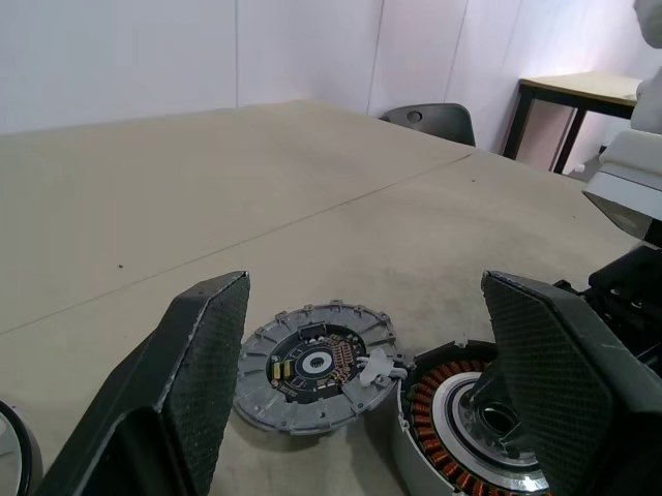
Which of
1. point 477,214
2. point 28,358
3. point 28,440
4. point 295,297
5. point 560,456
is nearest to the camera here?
point 560,456

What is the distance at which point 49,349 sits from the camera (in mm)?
191

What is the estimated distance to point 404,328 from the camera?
22.5 centimetres

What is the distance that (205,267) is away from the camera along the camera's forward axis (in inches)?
10.21

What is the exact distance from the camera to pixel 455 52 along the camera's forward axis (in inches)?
38.19

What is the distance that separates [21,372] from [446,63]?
1.03 m

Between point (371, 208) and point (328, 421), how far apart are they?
23.5 centimetres

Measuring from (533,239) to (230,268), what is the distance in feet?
0.80

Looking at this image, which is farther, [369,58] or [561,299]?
[369,58]

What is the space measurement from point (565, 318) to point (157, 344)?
7.0cm

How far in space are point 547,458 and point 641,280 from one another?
4.61 inches

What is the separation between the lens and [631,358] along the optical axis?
0.205ft

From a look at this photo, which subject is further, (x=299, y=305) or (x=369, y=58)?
(x=369, y=58)

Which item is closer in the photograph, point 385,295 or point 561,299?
point 561,299

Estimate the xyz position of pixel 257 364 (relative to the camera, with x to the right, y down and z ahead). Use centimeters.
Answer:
(-3.3, 4.9, 18.2)

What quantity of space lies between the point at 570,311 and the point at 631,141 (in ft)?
0.28

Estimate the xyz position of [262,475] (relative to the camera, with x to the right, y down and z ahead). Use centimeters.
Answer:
(-2.5, 8.2, 14.9)

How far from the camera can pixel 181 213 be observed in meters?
0.32

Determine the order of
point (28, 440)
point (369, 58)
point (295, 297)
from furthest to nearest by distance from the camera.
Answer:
1. point (369, 58)
2. point (295, 297)
3. point (28, 440)

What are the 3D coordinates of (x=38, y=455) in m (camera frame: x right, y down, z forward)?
(-0.107, 0.074, 0.148)

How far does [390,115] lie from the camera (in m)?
0.88

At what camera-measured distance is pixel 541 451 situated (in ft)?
0.25

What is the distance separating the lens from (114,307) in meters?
0.22
